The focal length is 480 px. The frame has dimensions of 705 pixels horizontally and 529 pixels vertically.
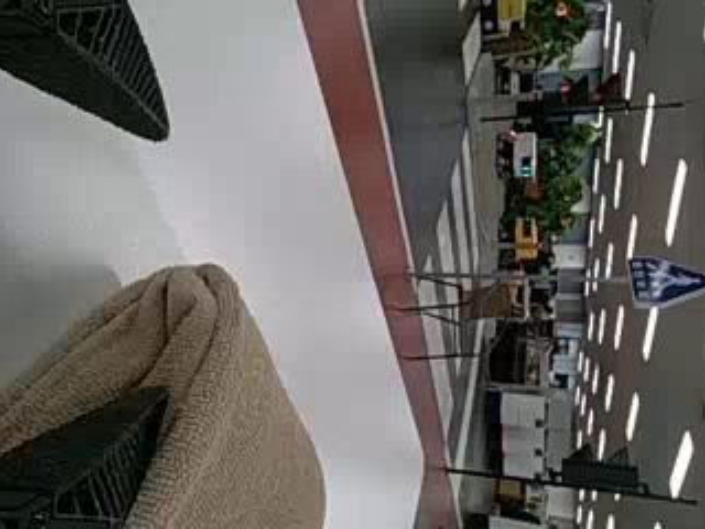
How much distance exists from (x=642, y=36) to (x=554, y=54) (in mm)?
1544

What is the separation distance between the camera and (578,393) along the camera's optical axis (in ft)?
28.216

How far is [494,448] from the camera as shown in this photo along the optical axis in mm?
8359

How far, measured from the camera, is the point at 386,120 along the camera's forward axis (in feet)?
10.686

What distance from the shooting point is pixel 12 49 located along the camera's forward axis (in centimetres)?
12.4

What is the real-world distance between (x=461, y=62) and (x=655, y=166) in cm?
345.8

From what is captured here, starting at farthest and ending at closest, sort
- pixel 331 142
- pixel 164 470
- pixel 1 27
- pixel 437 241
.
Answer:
pixel 437 241, pixel 331 142, pixel 164 470, pixel 1 27

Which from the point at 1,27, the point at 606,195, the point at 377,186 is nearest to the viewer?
the point at 1,27

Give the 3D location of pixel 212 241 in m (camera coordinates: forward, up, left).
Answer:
(0.286, 0.014, 0.084)

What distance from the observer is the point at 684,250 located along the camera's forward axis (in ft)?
18.504

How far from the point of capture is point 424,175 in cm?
419.0

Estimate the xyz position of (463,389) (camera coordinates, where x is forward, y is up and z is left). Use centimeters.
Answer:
(622.9, -163.1, -145.7)

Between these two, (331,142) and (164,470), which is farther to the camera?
(331,142)

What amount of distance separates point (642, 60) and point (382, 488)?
9462mm

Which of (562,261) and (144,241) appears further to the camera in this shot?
(562,261)

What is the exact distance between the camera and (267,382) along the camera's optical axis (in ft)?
0.751

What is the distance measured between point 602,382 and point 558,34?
20.093 feet

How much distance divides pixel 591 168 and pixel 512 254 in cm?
290.7

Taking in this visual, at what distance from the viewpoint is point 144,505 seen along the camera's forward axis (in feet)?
0.502

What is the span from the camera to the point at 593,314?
28.029 ft

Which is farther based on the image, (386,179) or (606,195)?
(606,195)

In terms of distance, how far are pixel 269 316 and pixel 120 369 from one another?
0.162 meters

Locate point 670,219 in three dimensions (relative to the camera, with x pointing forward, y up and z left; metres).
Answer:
(6.149, 0.593, -4.178)
